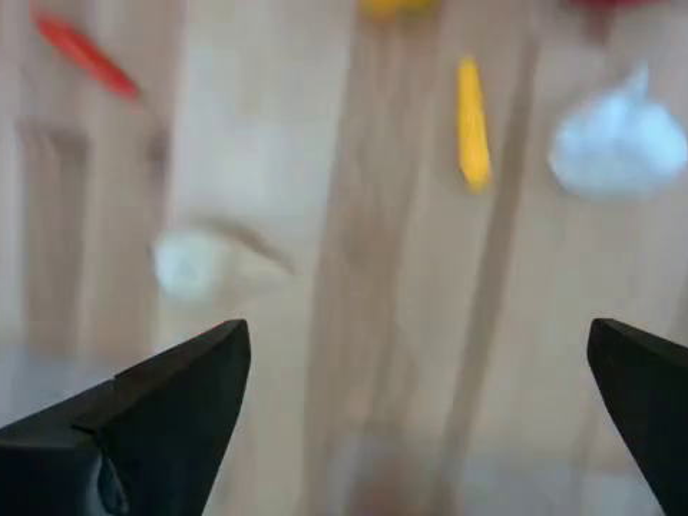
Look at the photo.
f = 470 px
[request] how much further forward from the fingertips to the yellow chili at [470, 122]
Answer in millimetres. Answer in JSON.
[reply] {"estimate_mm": 153}
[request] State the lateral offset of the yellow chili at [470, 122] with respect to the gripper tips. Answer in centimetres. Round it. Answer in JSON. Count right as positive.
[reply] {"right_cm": 4}
